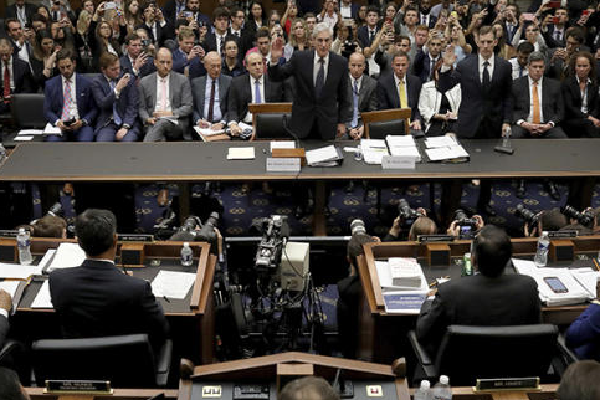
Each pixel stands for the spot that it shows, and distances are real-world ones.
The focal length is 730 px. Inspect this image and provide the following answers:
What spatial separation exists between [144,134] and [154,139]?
406 millimetres

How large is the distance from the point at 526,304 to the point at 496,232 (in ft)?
1.26

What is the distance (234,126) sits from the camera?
688cm

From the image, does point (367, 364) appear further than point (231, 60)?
No

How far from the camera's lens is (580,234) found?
4.51 meters

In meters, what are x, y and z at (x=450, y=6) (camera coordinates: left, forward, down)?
(-2.31, 11.47, -2.96)

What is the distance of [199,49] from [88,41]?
211cm

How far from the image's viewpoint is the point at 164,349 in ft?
11.9

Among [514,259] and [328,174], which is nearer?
[514,259]

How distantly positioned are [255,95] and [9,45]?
3046 millimetres

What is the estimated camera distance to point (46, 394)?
2.79 m

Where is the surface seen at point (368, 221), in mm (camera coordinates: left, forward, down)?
(-623, 6680, 205)

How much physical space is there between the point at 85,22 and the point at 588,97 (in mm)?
6505

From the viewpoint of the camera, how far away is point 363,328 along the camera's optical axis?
13.9ft

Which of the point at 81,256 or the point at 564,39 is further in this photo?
the point at 564,39

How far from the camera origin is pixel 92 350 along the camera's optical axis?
116 inches

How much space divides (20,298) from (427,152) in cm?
359

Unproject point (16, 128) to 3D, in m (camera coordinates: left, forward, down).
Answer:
(3.02, 7.81, -0.75)

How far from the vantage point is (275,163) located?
5.96 m

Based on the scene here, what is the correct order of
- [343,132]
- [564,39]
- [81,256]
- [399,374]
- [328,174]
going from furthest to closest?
[564,39], [343,132], [328,174], [81,256], [399,374]

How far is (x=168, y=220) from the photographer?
5233mm

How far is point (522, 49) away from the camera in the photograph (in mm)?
7600

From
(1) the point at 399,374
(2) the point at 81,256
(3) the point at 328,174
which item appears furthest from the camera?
(3) the point at 328,174
